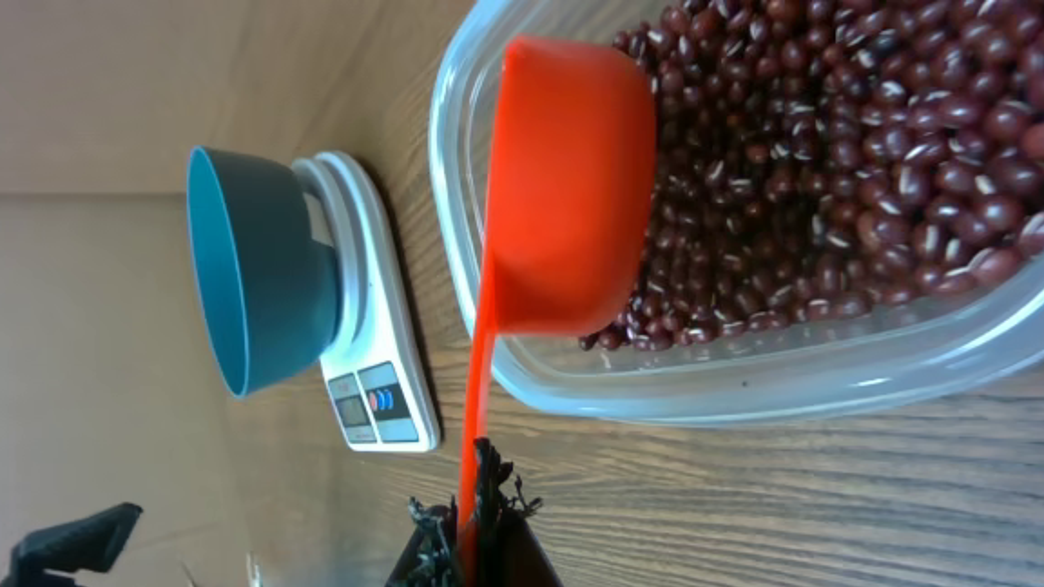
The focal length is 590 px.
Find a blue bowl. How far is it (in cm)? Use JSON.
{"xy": [267, 270], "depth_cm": 33.1}
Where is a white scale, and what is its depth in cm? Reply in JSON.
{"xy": [372, 363], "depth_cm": 39.9}
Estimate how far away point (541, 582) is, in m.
0.068
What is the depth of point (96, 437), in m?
0.983
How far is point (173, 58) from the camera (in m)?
0.665
